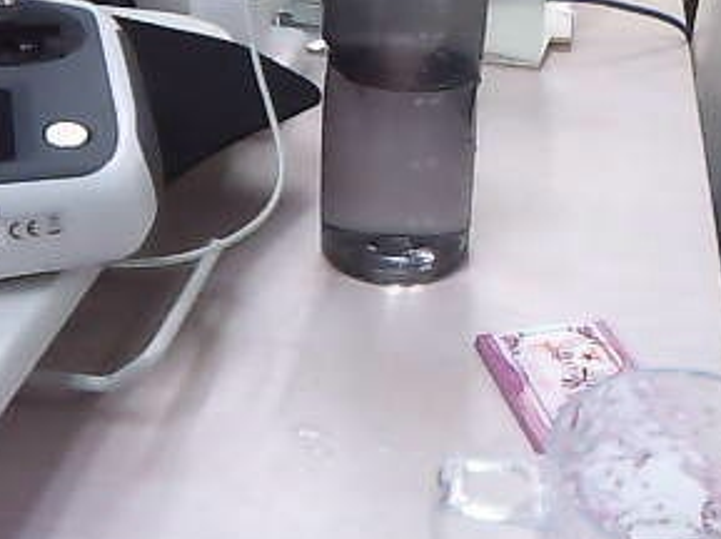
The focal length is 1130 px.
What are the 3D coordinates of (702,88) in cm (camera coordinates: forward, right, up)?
(77.2, 23.9, 12.8)

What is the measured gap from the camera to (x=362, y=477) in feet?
1.363

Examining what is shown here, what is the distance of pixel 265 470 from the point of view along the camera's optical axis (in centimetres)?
42.0

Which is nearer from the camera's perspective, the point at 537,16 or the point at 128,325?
the point at 128,325

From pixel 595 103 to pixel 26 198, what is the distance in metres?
0.415

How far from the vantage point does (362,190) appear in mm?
511

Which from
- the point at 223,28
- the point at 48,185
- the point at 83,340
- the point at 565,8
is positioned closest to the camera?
the point at 48,185

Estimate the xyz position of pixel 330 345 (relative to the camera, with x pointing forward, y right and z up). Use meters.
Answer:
(0.485, -0.012, -0.032)

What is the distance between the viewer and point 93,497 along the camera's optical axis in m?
0.409

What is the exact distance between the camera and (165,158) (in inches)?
19.17

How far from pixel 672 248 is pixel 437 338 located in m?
0.145

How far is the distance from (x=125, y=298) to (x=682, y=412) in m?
0.279

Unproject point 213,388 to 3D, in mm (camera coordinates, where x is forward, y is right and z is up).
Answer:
(460, -57, -47)

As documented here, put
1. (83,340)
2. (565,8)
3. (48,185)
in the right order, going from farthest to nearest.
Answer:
1. (565,8)
2. (83,340)
3. (48,185)

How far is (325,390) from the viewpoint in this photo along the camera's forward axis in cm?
45.8

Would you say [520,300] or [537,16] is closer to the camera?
[520,300]

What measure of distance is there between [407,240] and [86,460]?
171mm

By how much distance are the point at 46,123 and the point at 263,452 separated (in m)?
0.140

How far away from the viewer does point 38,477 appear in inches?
16.45

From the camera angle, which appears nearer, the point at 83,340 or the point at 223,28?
the point at 83,340

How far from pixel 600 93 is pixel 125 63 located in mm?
362

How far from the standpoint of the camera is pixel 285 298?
515mm

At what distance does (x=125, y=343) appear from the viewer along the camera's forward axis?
0.484 meters
